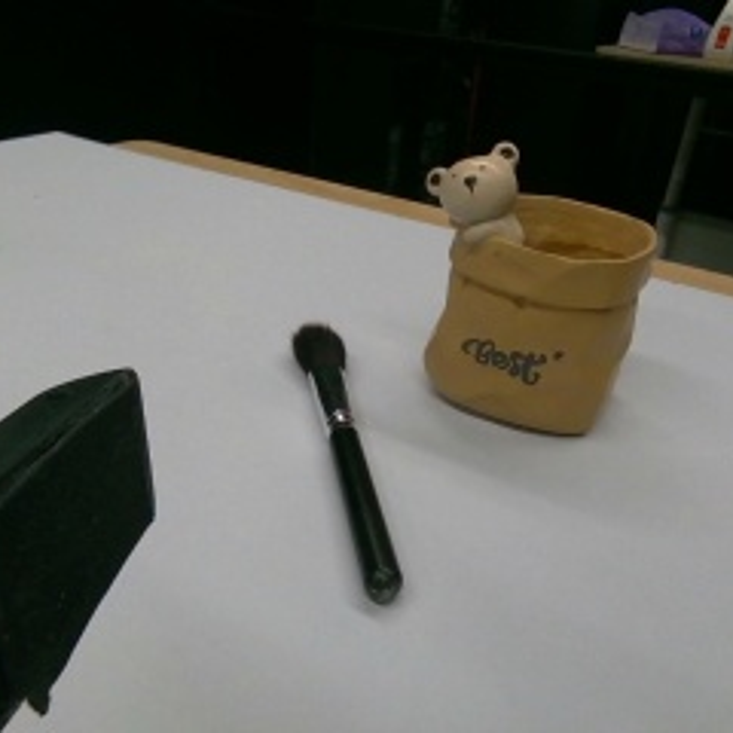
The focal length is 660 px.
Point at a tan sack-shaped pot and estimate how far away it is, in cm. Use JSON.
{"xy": [526, 346], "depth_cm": 24.9}
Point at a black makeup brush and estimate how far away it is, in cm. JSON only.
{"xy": [319, 346], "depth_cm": 29.3}
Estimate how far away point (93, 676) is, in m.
0.17
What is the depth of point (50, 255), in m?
0.40
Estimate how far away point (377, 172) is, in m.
1.67
